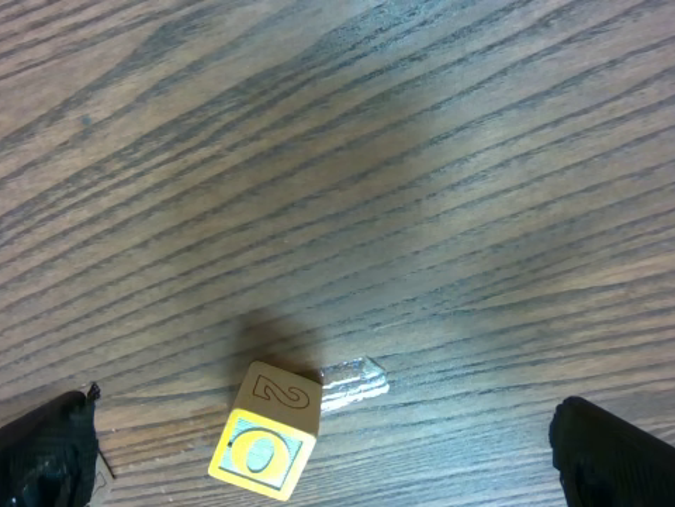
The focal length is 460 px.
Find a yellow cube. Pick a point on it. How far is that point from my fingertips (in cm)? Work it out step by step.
Where the fingertips would meet: pixel (333, 419), depth ~ 9.5 cm
Yellow cube: pixel (269, 437), depth ~ 15.0 cm
Forward = object depth - fingertip depth = 15.0 - 9.5 = 5.5 cm
Right of the fingertips ~ -2.1 cm
Down from the fingertips ~ 2.6 cm
Straight-line distance = sqrt(forward**2 + right**2 + down**2) = sqrt(5.5**2 + (-2.1)**2 + 2.6**2) = 6.4 cm
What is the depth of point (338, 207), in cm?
15.6
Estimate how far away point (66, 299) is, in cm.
17.2
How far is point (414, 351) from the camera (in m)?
0.171
